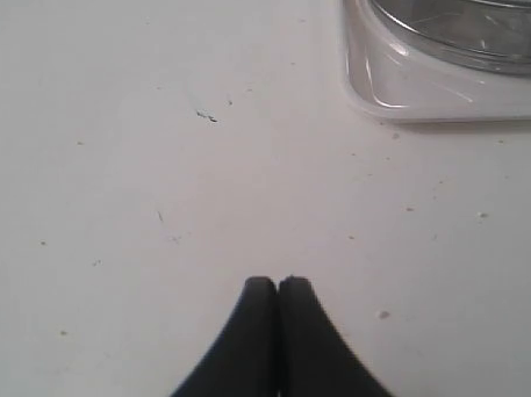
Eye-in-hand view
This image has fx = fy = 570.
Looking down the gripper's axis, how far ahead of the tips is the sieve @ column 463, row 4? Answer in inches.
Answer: Roughly 7.8 in.
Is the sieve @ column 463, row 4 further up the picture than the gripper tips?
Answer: Yes.
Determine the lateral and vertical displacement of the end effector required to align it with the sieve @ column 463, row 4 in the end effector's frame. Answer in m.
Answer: It's 0.096 m right and 0.047 m up.
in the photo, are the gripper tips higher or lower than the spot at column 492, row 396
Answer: In the photo, the gripper tips appear higher than the spot at column 492, row 396.
